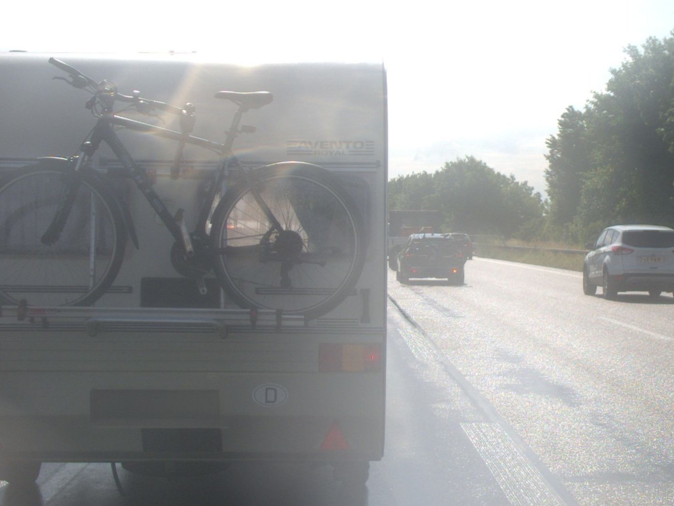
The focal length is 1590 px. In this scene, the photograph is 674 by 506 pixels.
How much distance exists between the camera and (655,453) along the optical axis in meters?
10.6

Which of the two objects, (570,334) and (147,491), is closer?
(147,491)

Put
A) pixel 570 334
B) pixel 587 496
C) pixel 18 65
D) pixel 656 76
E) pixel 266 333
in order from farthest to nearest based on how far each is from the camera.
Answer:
pixel 656 76 → pixel 570 334 → pixel 587 496 → pixel 18 65 → pixel 266 333

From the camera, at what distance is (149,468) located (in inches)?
297

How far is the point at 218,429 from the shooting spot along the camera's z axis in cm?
758

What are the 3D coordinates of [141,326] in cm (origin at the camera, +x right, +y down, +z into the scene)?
(-85, 32, 697)

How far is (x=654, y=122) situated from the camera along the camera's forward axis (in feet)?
220

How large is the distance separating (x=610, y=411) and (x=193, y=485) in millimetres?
6465

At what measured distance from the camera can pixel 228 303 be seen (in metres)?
7.12

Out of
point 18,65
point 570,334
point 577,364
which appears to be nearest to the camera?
point 18,65

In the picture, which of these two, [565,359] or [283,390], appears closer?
[283,390]

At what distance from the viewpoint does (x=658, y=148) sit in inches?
2652

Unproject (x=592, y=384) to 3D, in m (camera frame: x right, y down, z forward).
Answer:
(2.54, 1.30, 15.77)

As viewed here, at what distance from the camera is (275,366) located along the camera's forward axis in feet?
24.2

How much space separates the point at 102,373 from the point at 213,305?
645 mm

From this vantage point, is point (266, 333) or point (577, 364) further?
point (577, 364)

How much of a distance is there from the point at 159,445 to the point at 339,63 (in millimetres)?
2031

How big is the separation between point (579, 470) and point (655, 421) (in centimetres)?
256

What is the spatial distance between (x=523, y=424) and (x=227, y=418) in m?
5.23

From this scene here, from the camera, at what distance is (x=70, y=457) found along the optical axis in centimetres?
749

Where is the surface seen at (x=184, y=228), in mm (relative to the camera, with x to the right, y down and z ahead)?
(-661, -107, 6913)

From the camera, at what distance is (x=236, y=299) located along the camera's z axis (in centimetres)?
718

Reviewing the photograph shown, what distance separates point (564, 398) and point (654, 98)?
2184 inches
